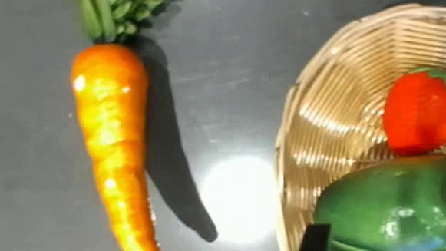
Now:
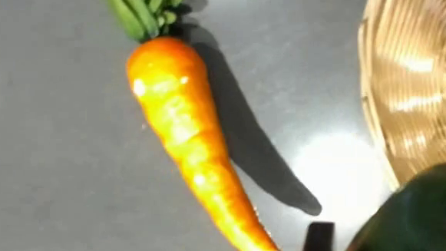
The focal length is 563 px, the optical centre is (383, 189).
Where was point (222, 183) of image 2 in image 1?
[130, 192]
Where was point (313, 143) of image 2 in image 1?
[225, 176]
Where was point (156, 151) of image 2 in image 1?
[76, 143]
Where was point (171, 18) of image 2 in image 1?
[131, 29]
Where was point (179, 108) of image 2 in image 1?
[112, 113]
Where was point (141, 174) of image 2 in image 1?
[54, 157]
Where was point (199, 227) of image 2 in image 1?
[95, 221]
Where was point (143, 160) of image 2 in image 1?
[61, 144]
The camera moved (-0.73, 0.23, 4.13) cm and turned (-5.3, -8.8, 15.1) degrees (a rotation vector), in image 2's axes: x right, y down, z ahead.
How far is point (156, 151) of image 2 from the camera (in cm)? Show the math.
Same point in image 1: (76, 143)
Lens distortion: small
Corrected for the turn = (76, 143) rotated by (5.3, 8.8, -15.1) degrees = (170, 162)
Disparity in x = 170 - 156 = 14 px
Pixels from centre = 170 - 383 = -213 px
Depth = (focal length · move right - pixels from centre · move ahead) / disparity = (563 · (-0.73) - (-213) · 4.13) / 14 = (-410.99 - (-879.69)) / 14 = 468.7 / 14 = 33.5 cm
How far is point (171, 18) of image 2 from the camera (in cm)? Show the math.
Same point in image 1: (131, 29)
Lens distortion: small
Corrected for the turn = (131, 29) rotated by (5.3, 8.8, -15.1) degrees = (186, 42)
Disparity in y = 42 - 18 = 24 px
Pixels from centre = 42 - 189 = -147 px
Depth = (focal length · move down - pixels from centre · move ahead) / disparity = (563 · 0.23 - (-147) · 4.13) / 24 = (129.49 - (-607.11)) / 24 = 736.6 / 24 = 30.7 cm
